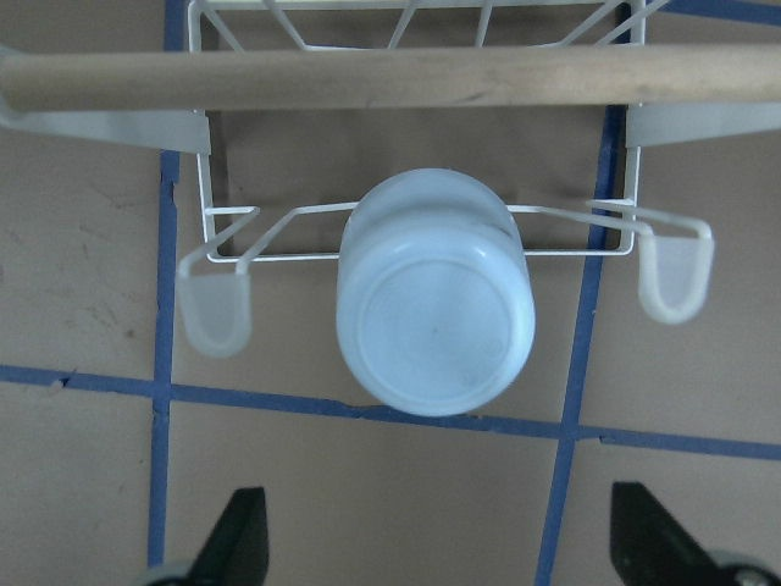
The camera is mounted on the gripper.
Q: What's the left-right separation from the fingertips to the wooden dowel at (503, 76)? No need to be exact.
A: 14 mm to the right
